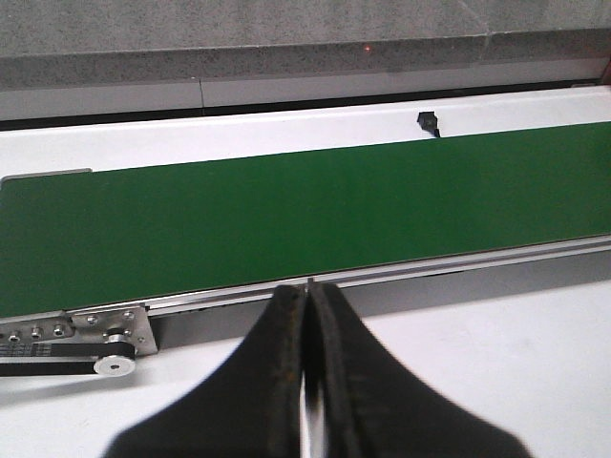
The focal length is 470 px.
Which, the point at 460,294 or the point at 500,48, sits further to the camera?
the point at 500,48

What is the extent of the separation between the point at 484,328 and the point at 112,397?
307 millimetres

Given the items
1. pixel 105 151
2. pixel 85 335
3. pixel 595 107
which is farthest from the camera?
pixel 595 107

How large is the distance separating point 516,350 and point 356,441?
0.382m

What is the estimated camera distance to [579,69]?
0.684 meters

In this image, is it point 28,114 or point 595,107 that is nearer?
point 28,114

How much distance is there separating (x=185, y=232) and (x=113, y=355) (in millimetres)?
105

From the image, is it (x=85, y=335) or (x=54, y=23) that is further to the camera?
(x=54, y=23)

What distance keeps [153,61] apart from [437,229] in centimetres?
37.9

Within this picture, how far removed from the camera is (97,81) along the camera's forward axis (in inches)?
21.96

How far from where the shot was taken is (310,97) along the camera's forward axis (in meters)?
0.639

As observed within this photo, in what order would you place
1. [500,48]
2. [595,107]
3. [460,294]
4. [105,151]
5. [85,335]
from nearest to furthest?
[85,335] → [460,294] → [105,151] → [500,48] → [595,107]

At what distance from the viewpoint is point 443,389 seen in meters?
0.368

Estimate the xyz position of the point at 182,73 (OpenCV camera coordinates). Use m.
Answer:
(-0.149, -0.162, 0.567)

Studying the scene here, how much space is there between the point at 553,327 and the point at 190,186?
1.118ft

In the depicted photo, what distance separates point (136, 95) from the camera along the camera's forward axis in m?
0.591

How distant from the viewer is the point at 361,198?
416mm

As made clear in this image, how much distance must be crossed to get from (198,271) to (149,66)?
1.016ft

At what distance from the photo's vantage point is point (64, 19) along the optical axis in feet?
1.921

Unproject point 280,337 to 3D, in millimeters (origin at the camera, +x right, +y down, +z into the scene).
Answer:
(-5, 25, 90)

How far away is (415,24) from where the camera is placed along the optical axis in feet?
2.017

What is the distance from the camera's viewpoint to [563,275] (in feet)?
1.474

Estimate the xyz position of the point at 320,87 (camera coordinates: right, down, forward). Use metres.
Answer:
(0.019, -0.162, 0.629)
